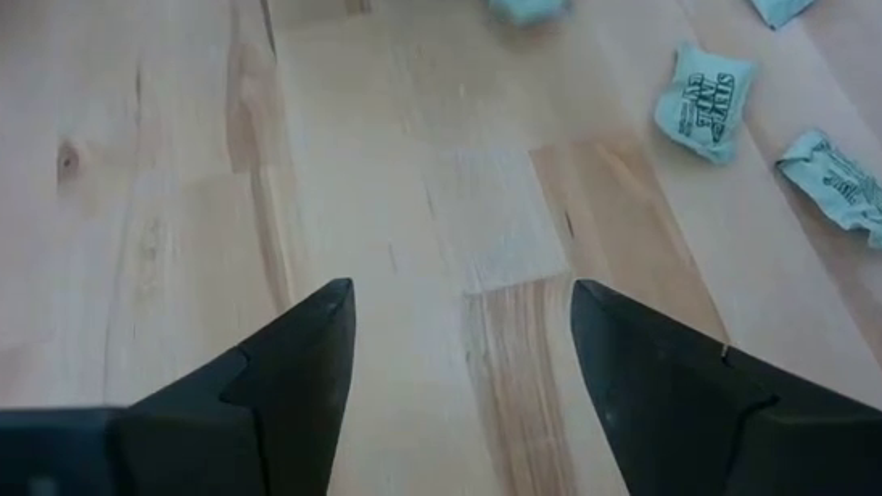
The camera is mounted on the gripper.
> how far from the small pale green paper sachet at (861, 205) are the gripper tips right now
About 16.3 centimeters.
